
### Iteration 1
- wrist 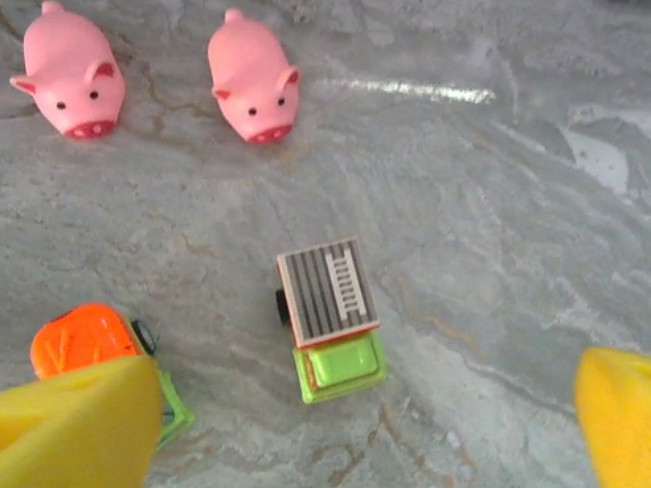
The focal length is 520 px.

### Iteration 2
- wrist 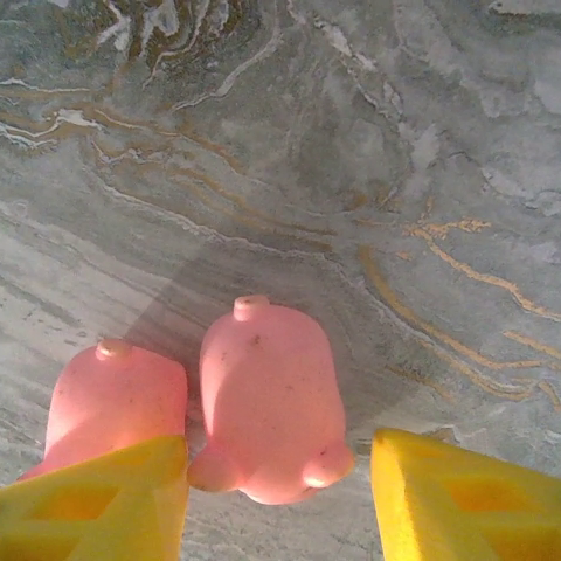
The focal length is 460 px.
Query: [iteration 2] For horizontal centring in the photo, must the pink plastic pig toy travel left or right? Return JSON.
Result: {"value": "right"}
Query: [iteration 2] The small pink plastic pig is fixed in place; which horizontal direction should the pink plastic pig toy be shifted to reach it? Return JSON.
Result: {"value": "right"}
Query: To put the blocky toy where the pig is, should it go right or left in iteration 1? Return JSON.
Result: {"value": "left"}
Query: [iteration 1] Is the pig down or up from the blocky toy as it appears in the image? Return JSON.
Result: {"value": "up"}
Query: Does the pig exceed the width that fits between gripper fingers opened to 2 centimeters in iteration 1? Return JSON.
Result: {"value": true}
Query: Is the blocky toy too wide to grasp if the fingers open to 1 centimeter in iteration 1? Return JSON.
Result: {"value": true}
